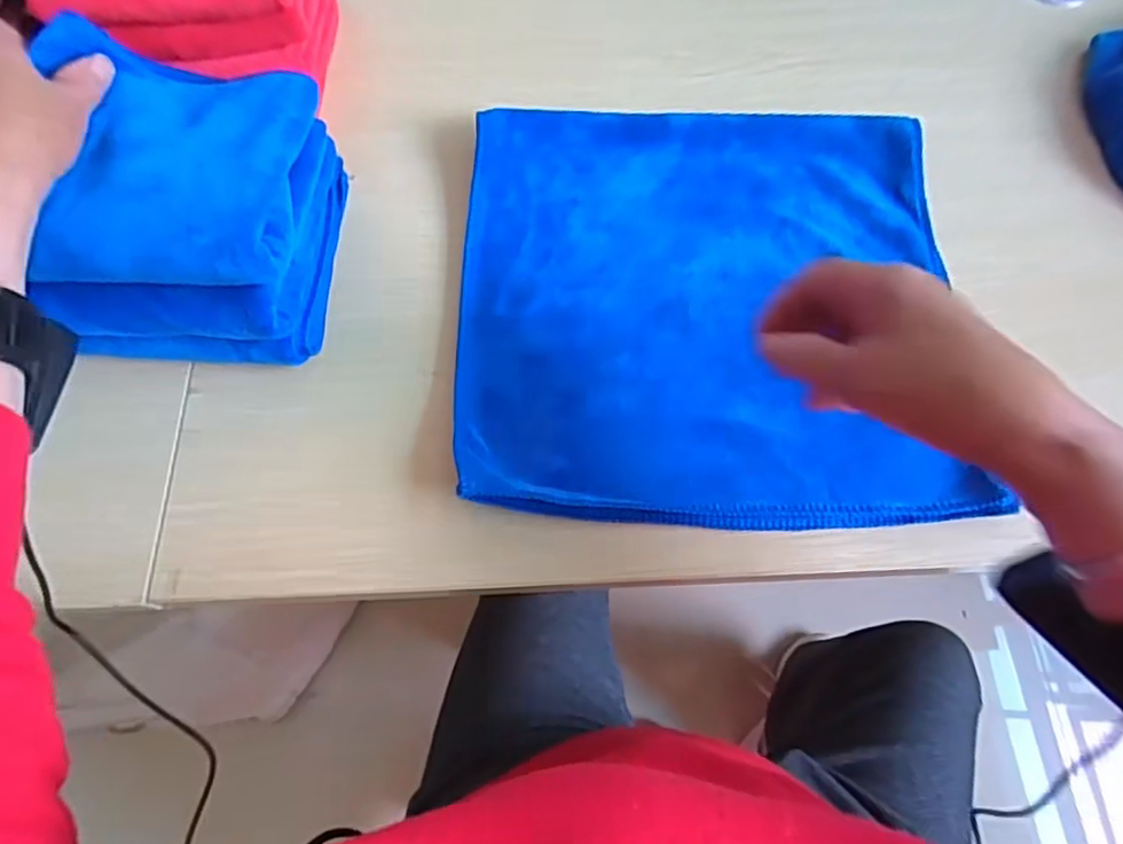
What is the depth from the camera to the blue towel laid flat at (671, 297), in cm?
43.9
